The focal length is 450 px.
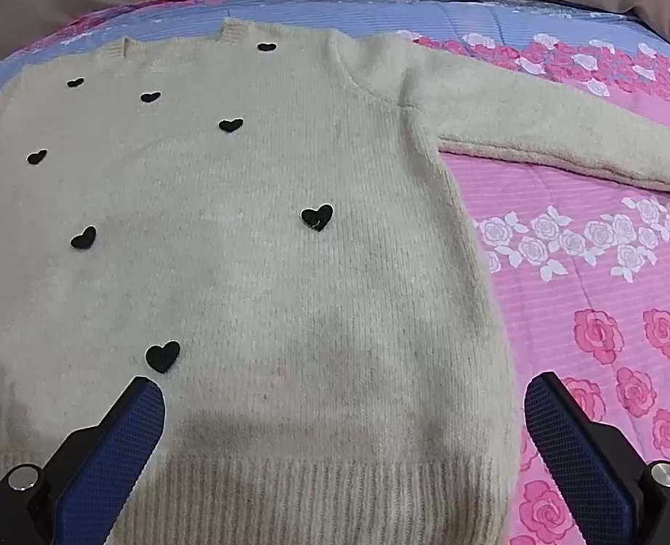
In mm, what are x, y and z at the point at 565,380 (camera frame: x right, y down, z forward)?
(129, 62, 225)

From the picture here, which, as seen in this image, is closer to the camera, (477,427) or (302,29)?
(477,427)

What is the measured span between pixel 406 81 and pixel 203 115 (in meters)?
0.185

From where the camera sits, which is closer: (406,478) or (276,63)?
(406,478)

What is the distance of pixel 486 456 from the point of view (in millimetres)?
183

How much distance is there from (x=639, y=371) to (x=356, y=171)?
23.1 centimetres

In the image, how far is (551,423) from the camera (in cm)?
9.5

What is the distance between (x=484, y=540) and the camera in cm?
15.4

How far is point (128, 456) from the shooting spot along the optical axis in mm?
89

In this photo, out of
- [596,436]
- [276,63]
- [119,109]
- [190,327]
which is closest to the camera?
[596,436]

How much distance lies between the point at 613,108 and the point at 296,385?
420mm

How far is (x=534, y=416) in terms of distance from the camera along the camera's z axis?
10.5 centimetres

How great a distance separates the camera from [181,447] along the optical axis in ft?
0.633

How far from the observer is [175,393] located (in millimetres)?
209

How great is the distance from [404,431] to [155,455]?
119 millimetres

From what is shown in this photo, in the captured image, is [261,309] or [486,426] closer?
[486,426]

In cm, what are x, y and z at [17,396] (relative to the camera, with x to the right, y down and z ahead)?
(-18.2, 7.2, 20.3)

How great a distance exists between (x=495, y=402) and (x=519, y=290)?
0.088 metres

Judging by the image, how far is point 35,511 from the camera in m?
0.059

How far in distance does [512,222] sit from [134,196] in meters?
0.269

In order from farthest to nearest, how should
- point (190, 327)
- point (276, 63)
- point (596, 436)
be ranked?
1. point (276, 63)
2. point (190, 327)
3. point (596, 436)

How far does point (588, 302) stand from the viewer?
0.256 metres

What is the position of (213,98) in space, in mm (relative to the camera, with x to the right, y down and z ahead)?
(-111, -156, 375)
